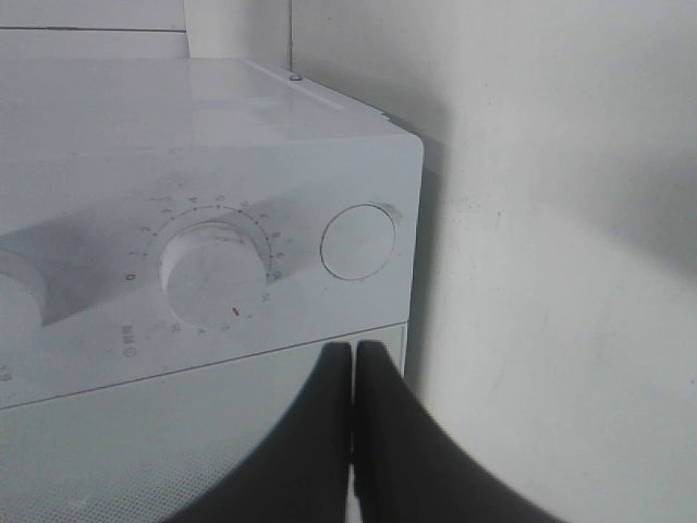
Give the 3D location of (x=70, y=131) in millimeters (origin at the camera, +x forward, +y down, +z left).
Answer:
(202, -40, 103)

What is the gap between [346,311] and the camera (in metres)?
0.244

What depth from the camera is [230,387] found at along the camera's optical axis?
0.776ft

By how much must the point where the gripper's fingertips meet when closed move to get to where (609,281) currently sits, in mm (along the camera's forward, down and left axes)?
(46, -19, -79)

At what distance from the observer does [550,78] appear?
18.0cm

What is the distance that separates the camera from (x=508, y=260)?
211 millimetres

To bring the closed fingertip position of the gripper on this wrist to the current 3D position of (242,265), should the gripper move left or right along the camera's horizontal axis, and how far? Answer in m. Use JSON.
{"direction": "left", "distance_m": 0.039}

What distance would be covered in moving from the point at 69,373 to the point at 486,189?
17.5 cm

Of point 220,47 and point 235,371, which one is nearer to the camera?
point 235,371

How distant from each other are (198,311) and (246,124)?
0.080 metres

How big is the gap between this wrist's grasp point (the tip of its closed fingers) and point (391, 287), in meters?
0.130

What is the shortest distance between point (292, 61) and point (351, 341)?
27.6cm

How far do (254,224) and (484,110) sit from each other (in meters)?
0.101

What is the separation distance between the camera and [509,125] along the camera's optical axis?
202 millimetres

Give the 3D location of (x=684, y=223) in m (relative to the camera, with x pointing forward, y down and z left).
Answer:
(0.141, -0.004, -0.086)

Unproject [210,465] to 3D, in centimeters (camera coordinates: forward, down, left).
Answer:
(25.0, 10.3, 6.3)

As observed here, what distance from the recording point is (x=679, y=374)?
14.7cm

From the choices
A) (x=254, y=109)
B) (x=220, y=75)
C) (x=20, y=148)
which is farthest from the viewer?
(x=220, y=75)

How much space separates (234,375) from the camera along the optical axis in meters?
0.235

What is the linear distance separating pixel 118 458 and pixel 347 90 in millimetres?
236

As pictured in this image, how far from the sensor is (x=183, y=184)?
19.4 cm

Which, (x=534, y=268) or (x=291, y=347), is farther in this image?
(x=291, y=347)

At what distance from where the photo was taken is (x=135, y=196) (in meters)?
0.190

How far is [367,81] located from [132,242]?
174mm

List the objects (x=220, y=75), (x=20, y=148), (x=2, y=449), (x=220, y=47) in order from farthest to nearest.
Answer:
(x=220, y=47)
(x=220, y=75)
(x=2, y=449)
(x=20, y=148)

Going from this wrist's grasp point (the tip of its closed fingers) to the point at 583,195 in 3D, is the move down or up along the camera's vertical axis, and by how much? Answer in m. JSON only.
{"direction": "up", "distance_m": 0.046}

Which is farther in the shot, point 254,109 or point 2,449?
point 254,109
